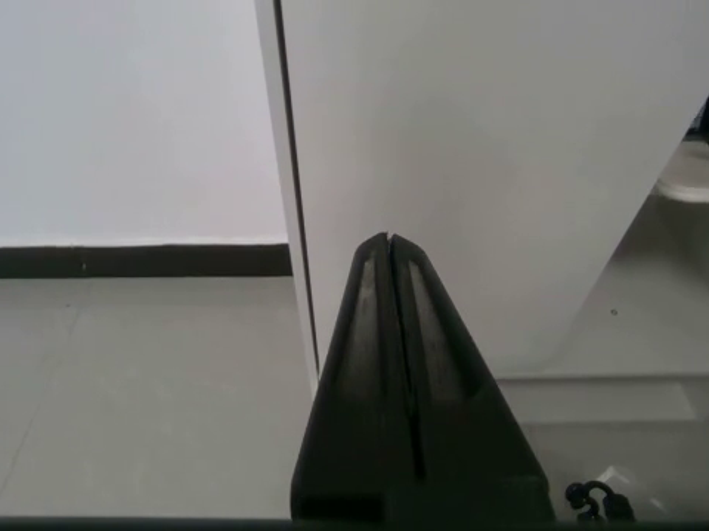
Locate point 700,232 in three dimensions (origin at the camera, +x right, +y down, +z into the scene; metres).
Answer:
(0.475, -0.046, 0.654)

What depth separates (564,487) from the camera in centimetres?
63.1

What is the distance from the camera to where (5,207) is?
708mm

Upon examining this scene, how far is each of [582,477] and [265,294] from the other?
53.8cm

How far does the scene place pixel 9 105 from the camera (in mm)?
599

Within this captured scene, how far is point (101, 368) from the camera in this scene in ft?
2.338

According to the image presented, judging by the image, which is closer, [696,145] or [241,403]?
[696,145]

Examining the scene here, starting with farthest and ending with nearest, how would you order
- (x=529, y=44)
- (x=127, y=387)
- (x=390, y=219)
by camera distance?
(x=127, y=387) > (x=390, y=219) > (x=529, y=44)

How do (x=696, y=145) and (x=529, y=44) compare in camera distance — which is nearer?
(x=529, y=44)

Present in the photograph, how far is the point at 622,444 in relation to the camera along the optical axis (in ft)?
2.166

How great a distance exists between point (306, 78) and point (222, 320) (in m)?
0.552

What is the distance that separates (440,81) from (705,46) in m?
0.151

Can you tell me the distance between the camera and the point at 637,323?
1.939 feet

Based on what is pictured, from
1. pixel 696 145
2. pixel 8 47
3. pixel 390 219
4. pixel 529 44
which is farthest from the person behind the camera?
pixel 8 47

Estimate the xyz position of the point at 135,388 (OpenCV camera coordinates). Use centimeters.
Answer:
(-32.7, 18.3, 69.3)

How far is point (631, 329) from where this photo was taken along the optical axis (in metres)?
0.586

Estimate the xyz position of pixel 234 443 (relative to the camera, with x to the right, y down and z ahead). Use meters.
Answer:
(-0.169, 0.247, 0.650)

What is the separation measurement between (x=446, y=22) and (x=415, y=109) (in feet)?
0.174

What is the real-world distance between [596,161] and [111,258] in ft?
2.361

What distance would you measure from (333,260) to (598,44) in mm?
233

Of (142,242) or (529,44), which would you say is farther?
(142,242)

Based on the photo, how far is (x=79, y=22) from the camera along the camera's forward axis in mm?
534

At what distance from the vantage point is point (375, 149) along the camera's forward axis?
31.8 cm
